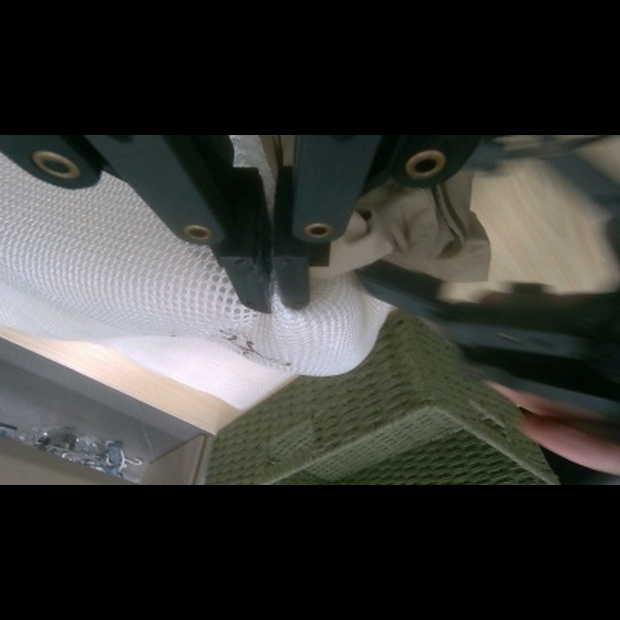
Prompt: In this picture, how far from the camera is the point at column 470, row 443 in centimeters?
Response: By my estimate, the point at column 470, row 443 is 46.4 centimeters from the camera.

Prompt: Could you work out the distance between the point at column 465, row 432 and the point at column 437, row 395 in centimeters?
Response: The distance separating the point at column 465, row 432 and the point at column 437, row 395 is roughly 25.0 centimeters.

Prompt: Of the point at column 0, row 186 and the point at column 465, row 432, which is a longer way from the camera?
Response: Of the two, the point at column 0, row 186 and the point at column 465, row 432, the farther is the point at column 465, row 432.

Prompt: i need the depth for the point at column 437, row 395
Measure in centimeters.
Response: In this image, the depth of the point at column 437, row 395 is roughly 28.0 centimeters.

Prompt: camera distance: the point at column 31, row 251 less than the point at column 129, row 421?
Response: Yes

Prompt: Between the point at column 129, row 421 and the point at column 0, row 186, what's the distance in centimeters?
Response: The direct distance between the point at column 129, row 421 and the point at column 0, row 186 works out to 208.0 centimeters.

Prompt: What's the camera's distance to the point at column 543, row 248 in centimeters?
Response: The range from the camera to the point at column 543, row 248 is 30.6 centimeters.

